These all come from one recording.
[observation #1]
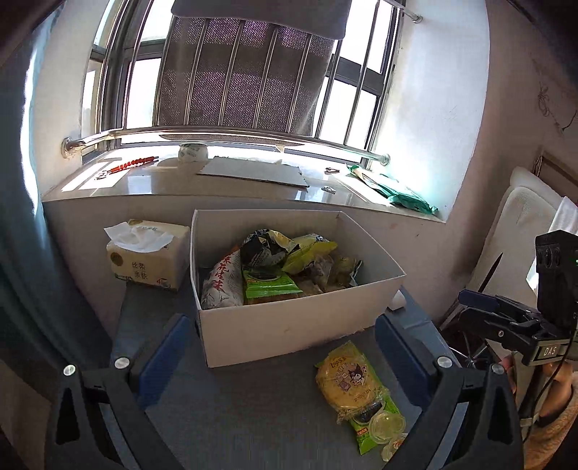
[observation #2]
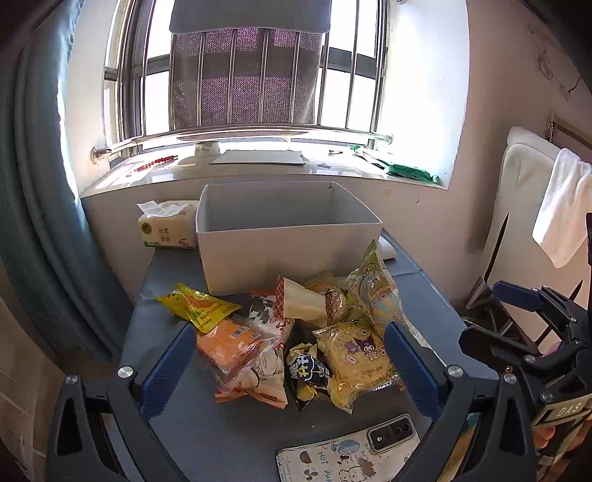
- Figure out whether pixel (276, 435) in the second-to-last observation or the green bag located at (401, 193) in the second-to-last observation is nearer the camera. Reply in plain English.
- Pretty sure it's pixel (276, 435) in the second-to-last observation.
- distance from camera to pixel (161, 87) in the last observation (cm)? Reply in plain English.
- 63.8 cm or so.
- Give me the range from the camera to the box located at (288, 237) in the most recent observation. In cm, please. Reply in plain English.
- The depth is 32.8 cm.
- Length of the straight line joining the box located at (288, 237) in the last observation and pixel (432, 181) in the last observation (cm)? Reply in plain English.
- It's about 67.3 cm.
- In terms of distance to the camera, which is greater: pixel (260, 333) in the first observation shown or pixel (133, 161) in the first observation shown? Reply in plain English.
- Pixel (133, 161) in the first observation shown is further away.
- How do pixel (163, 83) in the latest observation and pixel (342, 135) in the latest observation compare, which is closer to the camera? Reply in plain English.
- Pixel (163, 83) in the latest observation, by the look of it.
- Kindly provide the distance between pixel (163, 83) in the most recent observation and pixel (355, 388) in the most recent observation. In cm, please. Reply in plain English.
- I get 113.1 cm.
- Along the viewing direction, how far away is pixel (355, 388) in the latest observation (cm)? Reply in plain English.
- I'd estimate 18.8 cm.
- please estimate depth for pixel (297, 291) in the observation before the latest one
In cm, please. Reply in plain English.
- About 31.7 cm.
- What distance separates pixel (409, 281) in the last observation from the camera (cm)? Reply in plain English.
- 41.4 cm, roughly.
